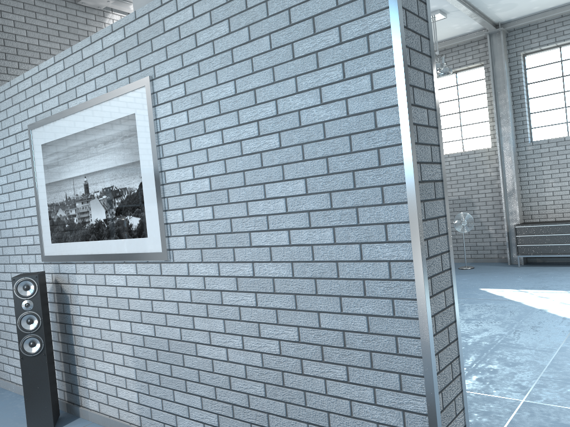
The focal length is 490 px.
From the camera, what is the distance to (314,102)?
80.4 inches

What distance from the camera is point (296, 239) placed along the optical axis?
215 cm

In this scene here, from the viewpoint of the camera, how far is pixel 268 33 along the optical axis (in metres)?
2.17

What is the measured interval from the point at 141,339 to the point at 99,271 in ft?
1.83

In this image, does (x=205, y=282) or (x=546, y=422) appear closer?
(x=205, y=282)

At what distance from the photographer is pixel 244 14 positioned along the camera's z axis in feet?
7.37

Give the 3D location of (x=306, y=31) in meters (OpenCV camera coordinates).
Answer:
(0.09, -0.75, 2.04)

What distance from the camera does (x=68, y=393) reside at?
3.56 m

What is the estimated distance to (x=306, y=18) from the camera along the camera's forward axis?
2033mm

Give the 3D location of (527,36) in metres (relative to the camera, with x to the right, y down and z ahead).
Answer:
(3.99, -2.90, 8.10)

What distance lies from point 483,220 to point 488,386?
5.95m

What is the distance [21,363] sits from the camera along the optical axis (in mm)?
3216

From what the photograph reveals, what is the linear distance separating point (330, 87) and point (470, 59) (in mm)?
7710

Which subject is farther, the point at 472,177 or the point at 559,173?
the point at 472,177

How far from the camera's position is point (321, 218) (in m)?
2.06

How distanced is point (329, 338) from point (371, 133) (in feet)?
2.84

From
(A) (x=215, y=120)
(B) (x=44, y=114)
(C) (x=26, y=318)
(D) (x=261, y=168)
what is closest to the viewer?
(D) (x=261, y=168)

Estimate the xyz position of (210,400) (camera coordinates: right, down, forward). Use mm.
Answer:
(-392, 982, 2587)

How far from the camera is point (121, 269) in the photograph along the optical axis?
9.90 feet

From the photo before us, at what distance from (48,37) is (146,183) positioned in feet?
11.9

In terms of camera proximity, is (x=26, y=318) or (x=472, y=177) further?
(x=472, y=177)

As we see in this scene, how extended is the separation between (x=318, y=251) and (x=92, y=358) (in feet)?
6.76

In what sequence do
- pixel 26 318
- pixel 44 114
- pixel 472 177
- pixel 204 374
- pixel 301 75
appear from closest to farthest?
1. pixel 301 75
2. pixel 204 374
3. pixel 26 318
4. pixel 44 114
5. pixel 472 177
